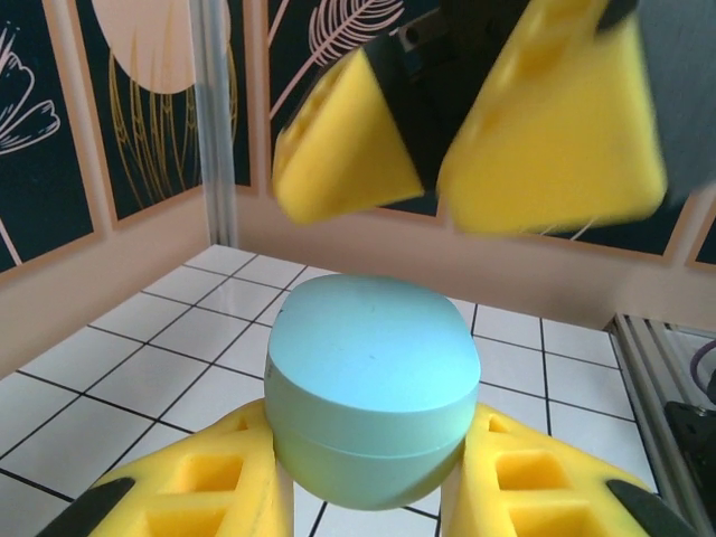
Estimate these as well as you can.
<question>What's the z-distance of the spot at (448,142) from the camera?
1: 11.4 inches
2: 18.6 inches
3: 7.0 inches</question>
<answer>3</answer>
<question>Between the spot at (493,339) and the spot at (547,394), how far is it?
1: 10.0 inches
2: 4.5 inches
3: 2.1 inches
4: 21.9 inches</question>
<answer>2</answer>
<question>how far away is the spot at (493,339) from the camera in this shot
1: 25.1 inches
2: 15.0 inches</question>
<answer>1</answer>
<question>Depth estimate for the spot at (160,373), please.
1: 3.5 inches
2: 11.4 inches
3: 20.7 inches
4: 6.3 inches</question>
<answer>3</answer>
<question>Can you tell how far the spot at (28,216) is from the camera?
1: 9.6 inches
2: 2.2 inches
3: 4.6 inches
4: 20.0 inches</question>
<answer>4</answer>
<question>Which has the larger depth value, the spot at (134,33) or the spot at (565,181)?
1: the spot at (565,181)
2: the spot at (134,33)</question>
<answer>2</answer>
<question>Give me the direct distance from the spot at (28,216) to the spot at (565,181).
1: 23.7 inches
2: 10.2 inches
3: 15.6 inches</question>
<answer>1</answer>
